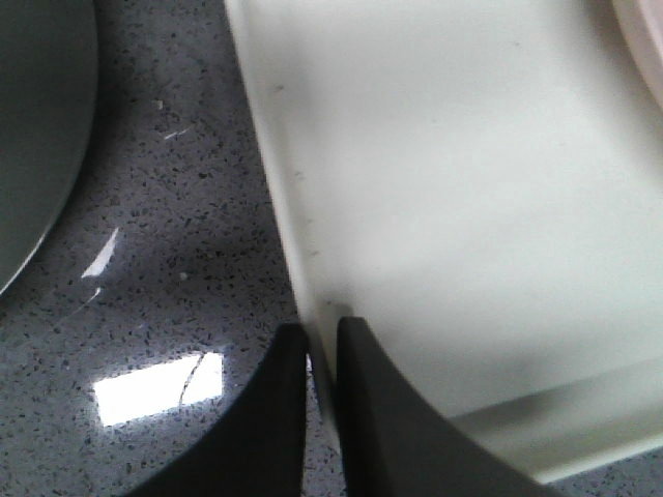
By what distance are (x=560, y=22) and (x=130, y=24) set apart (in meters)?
0.165

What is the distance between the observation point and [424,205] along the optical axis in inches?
4.99

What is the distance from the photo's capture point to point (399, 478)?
6.1 cm

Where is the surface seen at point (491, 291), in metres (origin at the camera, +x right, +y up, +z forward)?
(0.045, -0.017, 0.133)

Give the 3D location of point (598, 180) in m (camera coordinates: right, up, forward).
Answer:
(0.071, 0.012, 0.131)

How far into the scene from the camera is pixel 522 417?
134 mm

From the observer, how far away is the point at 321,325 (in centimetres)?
12.6

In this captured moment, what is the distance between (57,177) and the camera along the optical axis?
0.606ft

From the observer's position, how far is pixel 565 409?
13.4 cm

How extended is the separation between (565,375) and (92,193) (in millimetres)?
183

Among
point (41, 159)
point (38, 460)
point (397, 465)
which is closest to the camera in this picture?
point (397, 465)

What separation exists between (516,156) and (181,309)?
145 millimetres

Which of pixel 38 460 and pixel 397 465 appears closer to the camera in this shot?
pixel 397 465

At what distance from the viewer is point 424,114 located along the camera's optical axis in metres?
0.124

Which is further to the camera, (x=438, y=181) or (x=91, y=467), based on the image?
(x=91, y=467)

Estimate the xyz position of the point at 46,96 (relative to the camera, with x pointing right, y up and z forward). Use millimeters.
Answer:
(-99, 47, 188)

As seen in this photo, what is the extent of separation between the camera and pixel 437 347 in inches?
5.22

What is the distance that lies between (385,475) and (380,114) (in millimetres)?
82

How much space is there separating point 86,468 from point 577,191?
0.206 m

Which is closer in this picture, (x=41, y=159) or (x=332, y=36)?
(x=332, y=36)

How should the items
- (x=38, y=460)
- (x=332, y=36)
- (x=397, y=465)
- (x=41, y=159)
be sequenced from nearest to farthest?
(x=397, y=465) → (x=332, y=36) → (x=41, y=159) → (x=38, y=460)

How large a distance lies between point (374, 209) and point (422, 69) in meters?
0.036

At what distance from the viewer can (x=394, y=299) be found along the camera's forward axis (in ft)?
0.427
